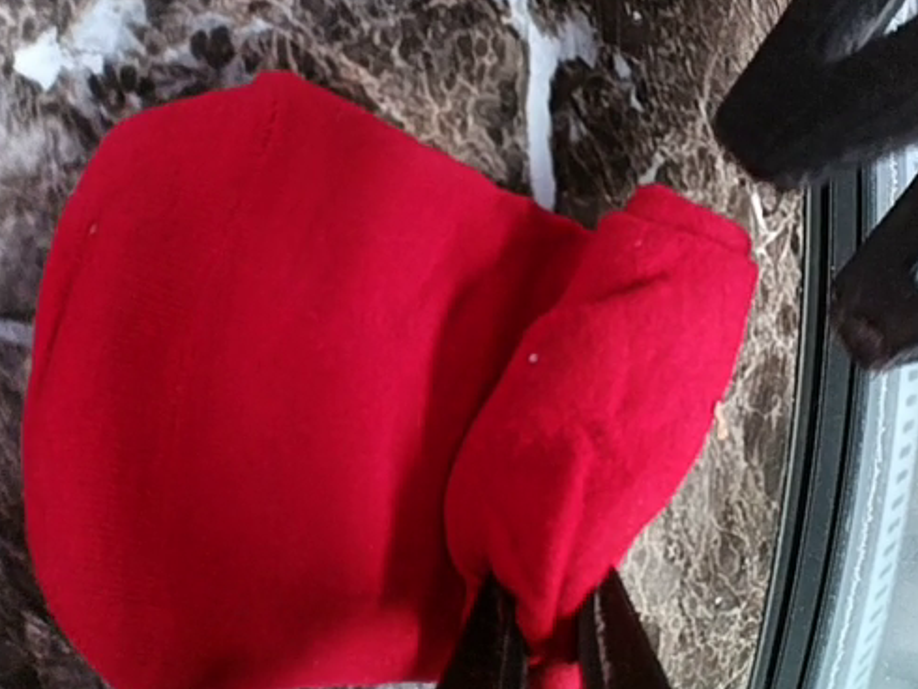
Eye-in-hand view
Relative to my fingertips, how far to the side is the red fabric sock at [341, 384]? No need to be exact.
3 centimetres left.

